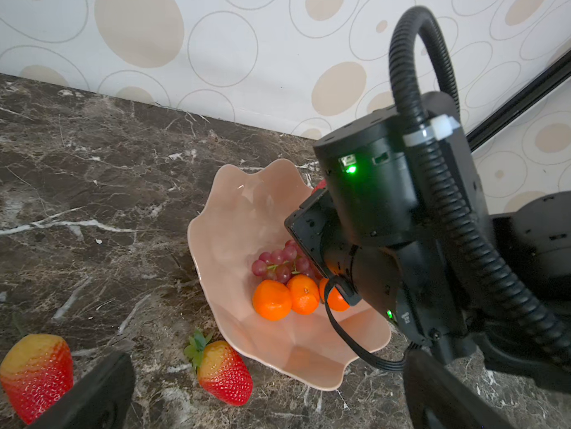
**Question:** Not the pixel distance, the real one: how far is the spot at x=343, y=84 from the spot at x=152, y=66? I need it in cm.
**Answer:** 32.5 centimeters.

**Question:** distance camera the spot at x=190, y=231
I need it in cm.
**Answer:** 25.9 centimeters.

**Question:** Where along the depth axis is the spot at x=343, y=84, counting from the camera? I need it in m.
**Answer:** 0.514 meters.

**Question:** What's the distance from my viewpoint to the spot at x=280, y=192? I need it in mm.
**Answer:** 388 millimeters.

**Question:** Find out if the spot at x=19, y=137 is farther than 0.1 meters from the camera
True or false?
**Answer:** True.

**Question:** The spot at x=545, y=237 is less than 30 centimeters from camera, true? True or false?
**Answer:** True.

